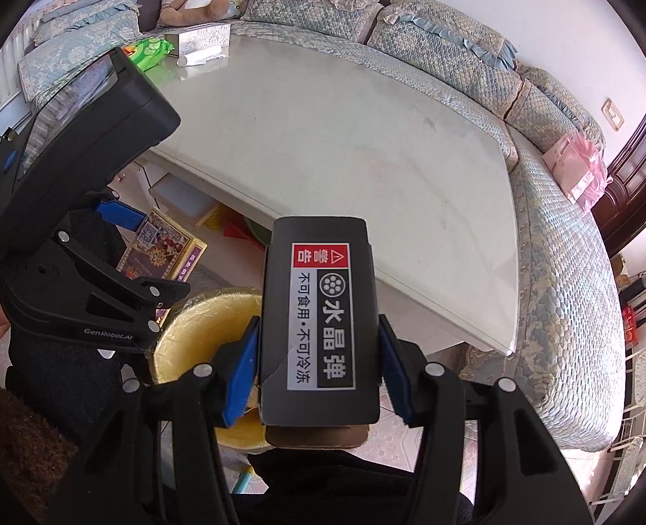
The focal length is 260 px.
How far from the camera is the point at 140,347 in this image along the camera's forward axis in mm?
97

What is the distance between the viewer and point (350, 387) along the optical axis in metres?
0.093

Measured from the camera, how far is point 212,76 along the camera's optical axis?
16.70 inches

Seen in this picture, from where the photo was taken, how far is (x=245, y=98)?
0.385m

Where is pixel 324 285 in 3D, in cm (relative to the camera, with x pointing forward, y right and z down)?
(11.3, 0.1, 1.0)

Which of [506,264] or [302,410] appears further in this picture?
[506,264]

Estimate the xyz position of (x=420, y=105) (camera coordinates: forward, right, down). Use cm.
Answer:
(54.5, 25.7, -41.0)

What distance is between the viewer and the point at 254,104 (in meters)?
0.378

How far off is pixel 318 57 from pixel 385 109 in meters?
0.344

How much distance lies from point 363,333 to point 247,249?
57.7cm

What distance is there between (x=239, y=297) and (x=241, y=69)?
528mm

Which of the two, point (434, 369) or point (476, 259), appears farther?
point (476, 259)

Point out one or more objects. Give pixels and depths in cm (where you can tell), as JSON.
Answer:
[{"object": "bin", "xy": [204, 324], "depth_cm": 40.5}, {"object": "black box", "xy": [320, 324], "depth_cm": 10.5}, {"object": "blue-green quilted sofa", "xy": [561, 258]}]

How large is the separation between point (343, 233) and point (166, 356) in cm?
37.0

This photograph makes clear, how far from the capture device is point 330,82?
1.611 ft

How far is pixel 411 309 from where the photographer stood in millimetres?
279

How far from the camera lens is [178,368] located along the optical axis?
35.8 centimetres

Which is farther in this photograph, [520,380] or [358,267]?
[520,380]
